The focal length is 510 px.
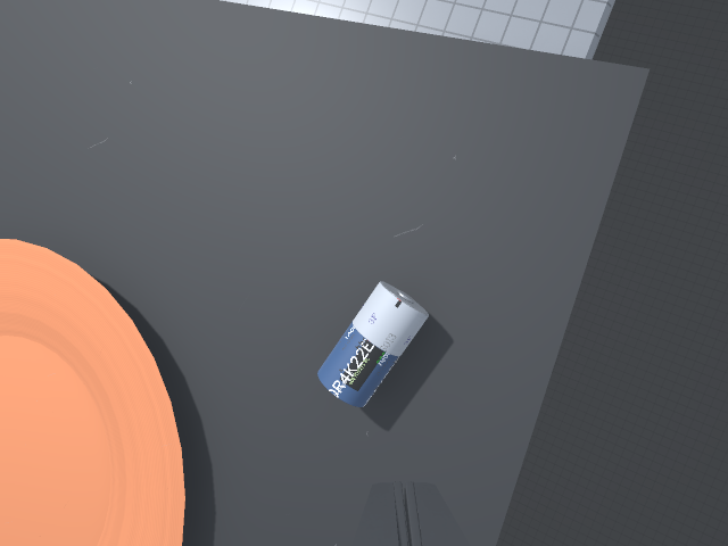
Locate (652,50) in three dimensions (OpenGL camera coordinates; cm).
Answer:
(43.9, 33.9, -77.2)

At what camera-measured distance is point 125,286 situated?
0.919 ft

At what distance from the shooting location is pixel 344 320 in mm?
242

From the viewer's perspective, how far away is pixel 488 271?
0.223 m

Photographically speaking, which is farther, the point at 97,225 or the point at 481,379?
the point at 97,225

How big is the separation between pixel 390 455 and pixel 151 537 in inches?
5.08

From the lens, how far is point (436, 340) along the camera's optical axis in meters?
0.229

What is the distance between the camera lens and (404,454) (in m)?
0.231

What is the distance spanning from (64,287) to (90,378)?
0.169 feet

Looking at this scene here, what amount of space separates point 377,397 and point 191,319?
0.107 metres

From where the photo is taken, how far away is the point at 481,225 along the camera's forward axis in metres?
0.225

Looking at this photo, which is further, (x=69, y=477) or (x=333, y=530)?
(x=69, y=477)

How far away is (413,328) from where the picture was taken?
8.38 inches

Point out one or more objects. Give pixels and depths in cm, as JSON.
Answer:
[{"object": "battery", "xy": [372, 345], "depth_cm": 21.1}]

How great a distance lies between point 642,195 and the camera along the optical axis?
0.768m

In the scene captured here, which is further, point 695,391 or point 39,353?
point 695,391

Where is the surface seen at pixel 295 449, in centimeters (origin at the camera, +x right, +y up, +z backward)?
(-3.4, -8.6, -24.7)

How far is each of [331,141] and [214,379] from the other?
0.135 metres
